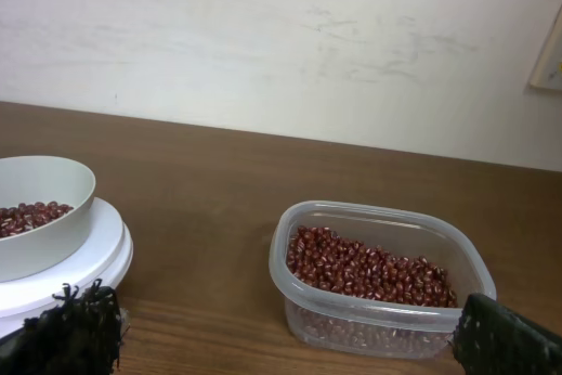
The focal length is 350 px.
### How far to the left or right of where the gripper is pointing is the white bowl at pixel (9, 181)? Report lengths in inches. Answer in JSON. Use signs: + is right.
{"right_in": -9.9}

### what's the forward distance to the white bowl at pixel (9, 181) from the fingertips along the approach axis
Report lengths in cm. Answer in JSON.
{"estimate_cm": 20.4}

